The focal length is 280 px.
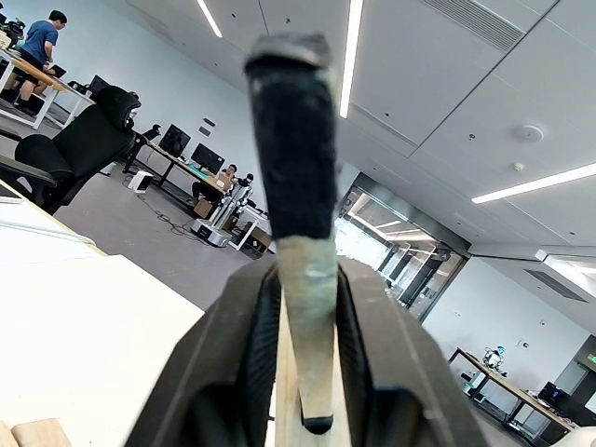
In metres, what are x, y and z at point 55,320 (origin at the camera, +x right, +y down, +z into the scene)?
(-0.356, 0.113, 0.403)

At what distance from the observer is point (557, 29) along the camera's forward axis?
152.2 centimetres

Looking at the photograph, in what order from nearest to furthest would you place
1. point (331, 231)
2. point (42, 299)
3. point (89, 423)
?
point (331, 231), point (89, 423), point (42, 299)

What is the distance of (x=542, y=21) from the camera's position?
154.1cm

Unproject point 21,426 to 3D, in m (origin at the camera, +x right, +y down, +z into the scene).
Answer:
(-0.270, 0.177, 0.261)

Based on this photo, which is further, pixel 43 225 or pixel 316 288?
pixel 43 225

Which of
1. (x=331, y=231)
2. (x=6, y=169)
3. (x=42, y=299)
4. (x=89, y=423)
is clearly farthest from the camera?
(x=6, y=169)

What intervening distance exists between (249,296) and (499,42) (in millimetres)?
2512

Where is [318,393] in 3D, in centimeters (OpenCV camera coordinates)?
(0.5, 5.3, 9.8)

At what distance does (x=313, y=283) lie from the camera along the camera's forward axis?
0.070 metres

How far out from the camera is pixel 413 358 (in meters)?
0.054

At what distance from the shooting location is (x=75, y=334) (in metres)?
0.404

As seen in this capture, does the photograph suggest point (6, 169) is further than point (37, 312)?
Yes

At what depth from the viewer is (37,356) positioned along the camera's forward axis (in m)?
0.340

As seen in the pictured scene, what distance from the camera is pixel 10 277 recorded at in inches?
16.67

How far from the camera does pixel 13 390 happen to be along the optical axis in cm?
28.8

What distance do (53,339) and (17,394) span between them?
3.88 inches

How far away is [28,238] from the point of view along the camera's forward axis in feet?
1.753

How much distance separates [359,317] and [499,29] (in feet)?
8.019

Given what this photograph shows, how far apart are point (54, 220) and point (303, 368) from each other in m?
0.805

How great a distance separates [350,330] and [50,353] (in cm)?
45.7

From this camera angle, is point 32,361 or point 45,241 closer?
point 32,361
